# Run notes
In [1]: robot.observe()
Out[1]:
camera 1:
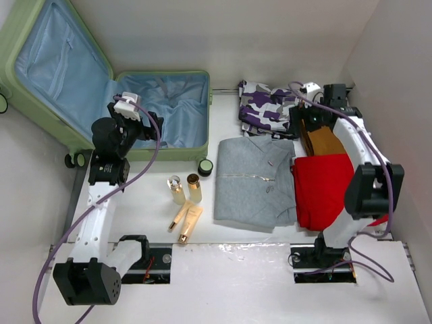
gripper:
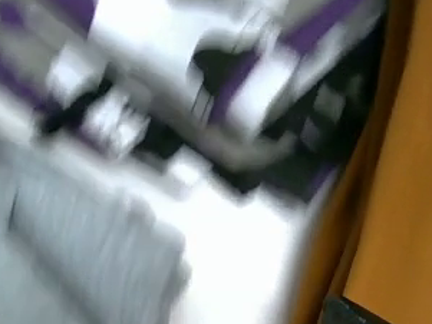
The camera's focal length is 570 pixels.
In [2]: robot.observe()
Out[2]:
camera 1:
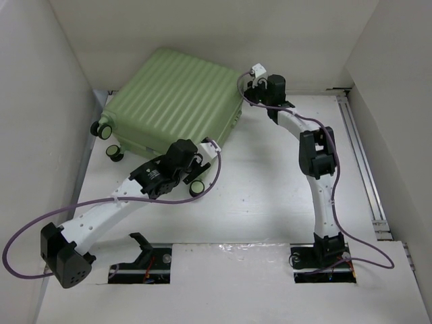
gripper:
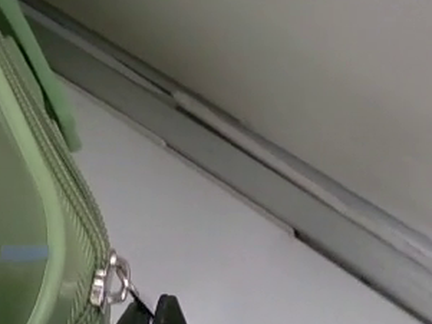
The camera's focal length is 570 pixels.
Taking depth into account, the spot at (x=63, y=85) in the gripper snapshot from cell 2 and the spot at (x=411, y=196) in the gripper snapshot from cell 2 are 18.9 cm apart.
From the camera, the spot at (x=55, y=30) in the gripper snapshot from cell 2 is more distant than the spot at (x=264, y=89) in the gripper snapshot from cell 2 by 5.0 cm.
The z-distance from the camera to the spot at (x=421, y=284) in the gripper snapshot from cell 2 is 27.2 cm.
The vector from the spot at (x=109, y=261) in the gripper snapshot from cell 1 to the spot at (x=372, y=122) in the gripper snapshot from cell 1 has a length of 13.2 cm.
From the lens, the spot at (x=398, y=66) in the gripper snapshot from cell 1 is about 24.9 cm away.
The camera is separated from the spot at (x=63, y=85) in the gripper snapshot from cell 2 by 31.4 cm.
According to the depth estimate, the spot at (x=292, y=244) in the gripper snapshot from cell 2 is 27.5 cm from the camera.
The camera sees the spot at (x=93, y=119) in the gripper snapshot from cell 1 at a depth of 26.4 cm.
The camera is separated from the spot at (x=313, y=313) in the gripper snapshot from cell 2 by 25.7 cm.
